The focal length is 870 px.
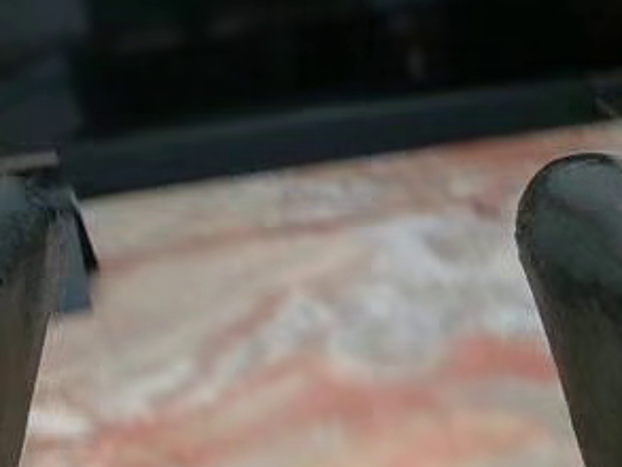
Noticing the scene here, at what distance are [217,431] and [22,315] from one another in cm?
35.1

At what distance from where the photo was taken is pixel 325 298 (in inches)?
21.50

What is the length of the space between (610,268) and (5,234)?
0.058 m

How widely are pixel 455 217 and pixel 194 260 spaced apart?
19.2 centimetres

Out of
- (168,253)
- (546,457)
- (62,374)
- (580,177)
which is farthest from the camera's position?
(168,253)

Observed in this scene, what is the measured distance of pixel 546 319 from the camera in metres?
0.104

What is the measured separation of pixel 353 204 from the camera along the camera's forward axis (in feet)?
2.288

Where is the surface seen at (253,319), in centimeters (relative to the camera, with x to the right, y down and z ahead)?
(-3.6, 5.2, 53.2)

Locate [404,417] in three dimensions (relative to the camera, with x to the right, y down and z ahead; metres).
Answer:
(0.042, 0.085, 0.415)

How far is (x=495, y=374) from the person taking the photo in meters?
0.440

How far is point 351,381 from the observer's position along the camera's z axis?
452mm

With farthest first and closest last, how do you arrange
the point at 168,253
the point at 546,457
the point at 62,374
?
the point at 168,253
the point at 62,374
the point at 546,457

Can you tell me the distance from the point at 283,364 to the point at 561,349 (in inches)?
15.19

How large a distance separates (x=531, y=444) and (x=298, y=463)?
10.1 centimetres

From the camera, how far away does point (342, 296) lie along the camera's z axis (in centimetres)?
54.3

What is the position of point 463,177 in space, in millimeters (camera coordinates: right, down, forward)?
(124, -46, 726)

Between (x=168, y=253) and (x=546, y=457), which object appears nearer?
(x=546, y=457)

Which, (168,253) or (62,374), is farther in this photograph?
(168,253)

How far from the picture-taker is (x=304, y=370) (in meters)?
0.467

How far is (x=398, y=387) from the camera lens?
44.0cm

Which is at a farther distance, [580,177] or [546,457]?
[546,457]

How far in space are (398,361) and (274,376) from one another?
6.5 centimetres

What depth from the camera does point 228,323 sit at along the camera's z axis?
530 mm
